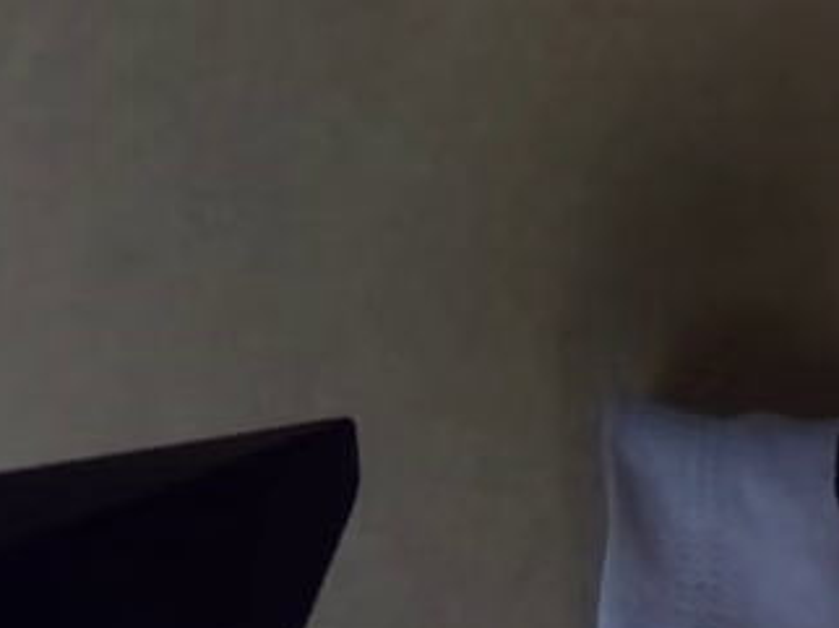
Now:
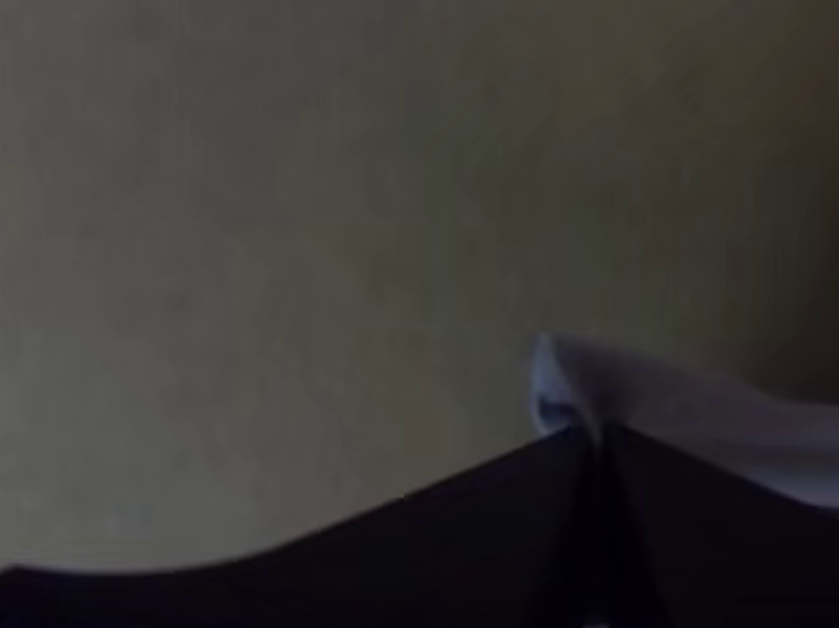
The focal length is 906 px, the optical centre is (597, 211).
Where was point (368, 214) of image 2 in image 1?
[421, 482]
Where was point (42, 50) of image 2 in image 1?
[34, 291]
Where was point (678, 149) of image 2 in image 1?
[812, 352]
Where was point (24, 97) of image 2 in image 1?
[19, 348]
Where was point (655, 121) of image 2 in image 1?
[778, 317]
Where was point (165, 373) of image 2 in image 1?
out of view
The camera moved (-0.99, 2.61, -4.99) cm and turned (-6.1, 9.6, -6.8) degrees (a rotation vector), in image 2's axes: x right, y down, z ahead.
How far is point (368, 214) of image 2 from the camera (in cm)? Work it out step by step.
Match in image 1: (421, 482)
Lens distortion: too large to triangulate
Estimated depth ≈ 20.1 cm
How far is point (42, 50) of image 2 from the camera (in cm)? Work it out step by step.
Match in image 1: (34, 291)
Lens distortion: too large to triangulate
Estimated depth ≈ 20.2 cm
